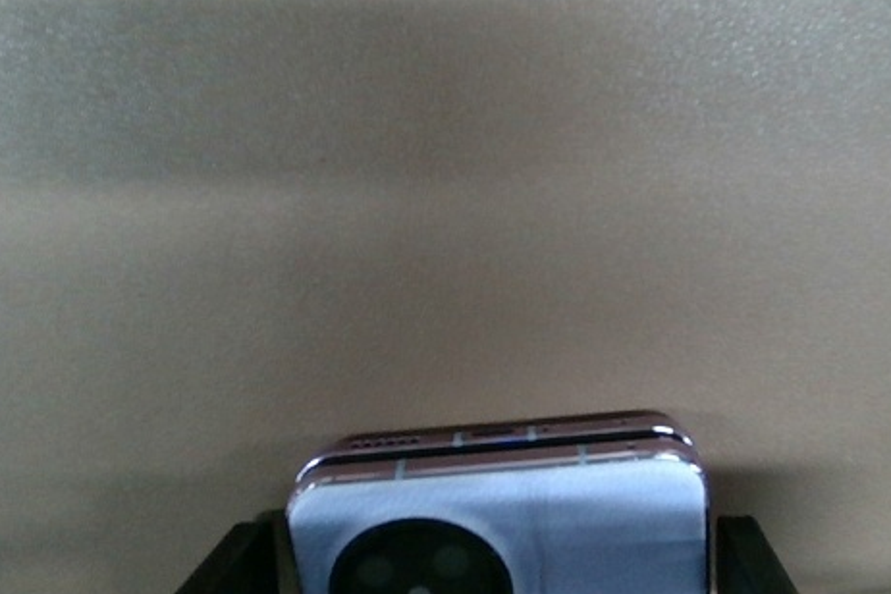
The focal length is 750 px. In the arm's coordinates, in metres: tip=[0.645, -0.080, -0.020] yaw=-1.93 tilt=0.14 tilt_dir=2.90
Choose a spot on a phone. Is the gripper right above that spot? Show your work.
Phone: pixel (496, 569)
Where the gripper would land: (497, 531)
Error right in the image ~ 0.001 m
Error up in the image ~ 0.011 m (measured parallel to the ground, though from here the point appears below the landing spot)
Image right, in the arm's axes = (cos(yaw), sin(yaw)) = (cos(-1.93), sin(-1.93)) = (-0.352, -0.936)
Image up, in the arm's axes = (-sin(yaw), cos(yaw)) = (0.936, -0.352)
Move = error right * image right + error up * image up = 0.001 * (-0.352, -0.936) + 0.011 * (0.936, -0.352) = (0.010, -0.005) m
Target = tip + move = (0.645, -0.080) + (0.010, -0.005) = (0.655, -0.085) m
Distance to move = sqrt(0.010**2 + (-0.005)**2) = 0.011 m
Lined up (within 0.02 m)? 0.011 < 0.02, so yes
